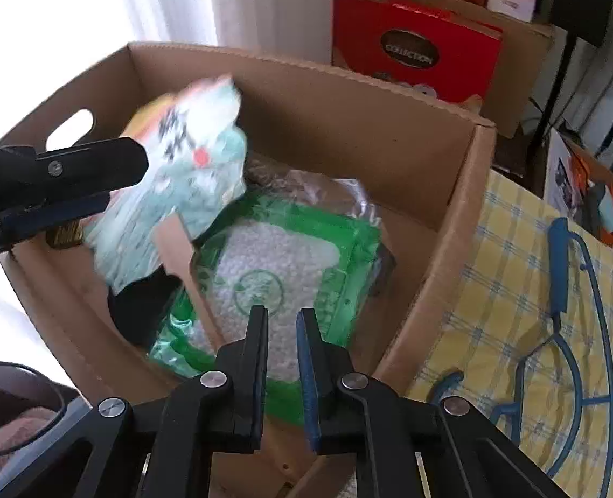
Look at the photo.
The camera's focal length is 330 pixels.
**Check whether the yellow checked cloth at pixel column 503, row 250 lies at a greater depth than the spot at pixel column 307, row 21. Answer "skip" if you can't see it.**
Nope

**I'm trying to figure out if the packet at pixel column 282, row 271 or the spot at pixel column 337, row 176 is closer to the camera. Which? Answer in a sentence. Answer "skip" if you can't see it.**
Of the spot at pixel column 337, row 176 and the packet at pixel column 282, row 271, the one nearer the lens is the packet at pixel column 282, row 271.

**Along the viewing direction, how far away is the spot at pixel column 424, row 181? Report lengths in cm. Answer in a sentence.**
The spot at pixel column 424, row 181 sits 23.4 centimetres from the camera.

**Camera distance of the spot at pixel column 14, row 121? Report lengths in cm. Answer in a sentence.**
Relative to the camera, the spot at pixel column 14, row 121 sits at a depth of 27.8 centimetres.

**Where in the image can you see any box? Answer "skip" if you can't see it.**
column 341, row 126

